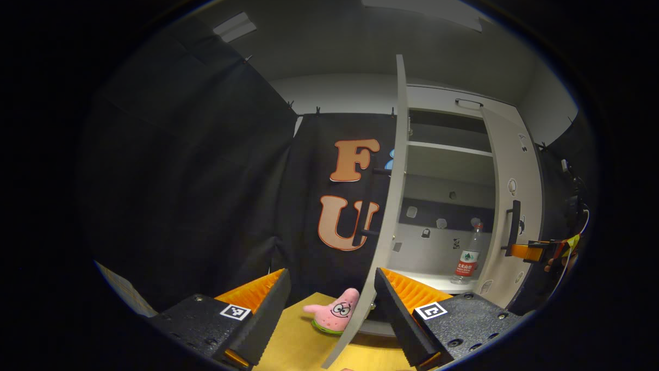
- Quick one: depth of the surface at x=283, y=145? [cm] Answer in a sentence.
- I'd estimate 102.7 centimetres.
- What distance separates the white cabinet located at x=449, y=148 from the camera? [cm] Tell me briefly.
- Approximately 41.8 centimetres.
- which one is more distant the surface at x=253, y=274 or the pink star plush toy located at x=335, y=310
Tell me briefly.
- The surface at x=253, y=274, I'd say.
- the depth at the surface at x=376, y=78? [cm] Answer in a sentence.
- That's 126.8 centimetres.
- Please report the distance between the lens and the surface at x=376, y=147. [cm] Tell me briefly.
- Approximately 97.4 centimetres.
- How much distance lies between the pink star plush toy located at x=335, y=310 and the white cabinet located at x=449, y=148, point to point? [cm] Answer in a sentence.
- I'd say 78.4 centimetres.
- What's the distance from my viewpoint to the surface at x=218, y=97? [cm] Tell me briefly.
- About 51.7 centimetres.
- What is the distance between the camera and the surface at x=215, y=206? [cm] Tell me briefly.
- 57.7 centimetres or so.
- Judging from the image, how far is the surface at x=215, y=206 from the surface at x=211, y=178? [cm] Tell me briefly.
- About 12.9 centimetres, straight-line.
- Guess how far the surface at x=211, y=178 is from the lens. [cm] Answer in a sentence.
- That's 56.2 centimetres.
